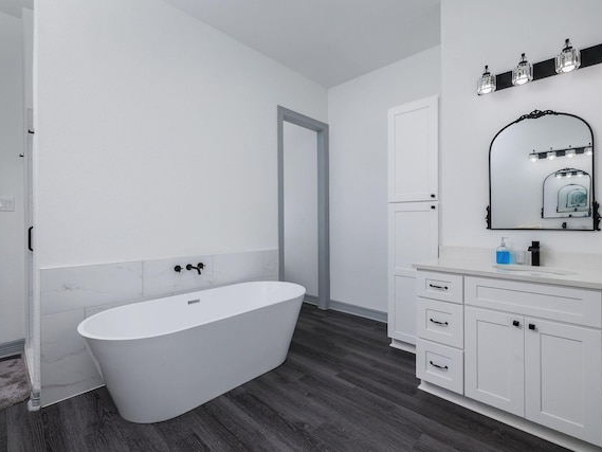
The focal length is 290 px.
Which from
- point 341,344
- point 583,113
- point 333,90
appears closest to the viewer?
point 583,113

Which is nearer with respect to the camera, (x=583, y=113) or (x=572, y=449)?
(x=572, y=449)

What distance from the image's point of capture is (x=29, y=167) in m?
2.34

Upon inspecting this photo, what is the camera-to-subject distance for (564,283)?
54.9 inches

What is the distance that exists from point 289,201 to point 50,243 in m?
2.87

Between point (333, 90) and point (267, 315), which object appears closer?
point (267, 315)

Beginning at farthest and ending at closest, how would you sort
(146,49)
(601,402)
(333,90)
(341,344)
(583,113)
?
(333,90), (341,344), (146,49), (583,113), (601,402)

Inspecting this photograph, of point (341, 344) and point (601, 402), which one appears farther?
point (341, 344)

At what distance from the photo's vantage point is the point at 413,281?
253cm

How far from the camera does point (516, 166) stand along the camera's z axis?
6.42 feet

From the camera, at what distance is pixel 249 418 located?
1697 mm

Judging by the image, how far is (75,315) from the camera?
1.93m

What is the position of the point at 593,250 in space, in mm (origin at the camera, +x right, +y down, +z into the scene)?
(1738, 144, 1671)

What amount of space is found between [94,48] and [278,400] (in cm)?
262

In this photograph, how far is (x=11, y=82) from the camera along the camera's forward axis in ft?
8.27

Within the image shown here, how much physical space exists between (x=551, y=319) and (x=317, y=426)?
1.36 m

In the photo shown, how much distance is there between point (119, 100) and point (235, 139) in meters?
0.95

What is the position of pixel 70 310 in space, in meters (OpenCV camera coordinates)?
(-1.47, 0.54, 1.91)

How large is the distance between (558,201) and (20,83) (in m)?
4.22

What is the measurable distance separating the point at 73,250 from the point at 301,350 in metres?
1.86

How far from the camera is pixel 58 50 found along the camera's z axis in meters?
1.88

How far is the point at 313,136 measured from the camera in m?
3.93

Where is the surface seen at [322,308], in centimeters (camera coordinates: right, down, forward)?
(28, 106, 375)
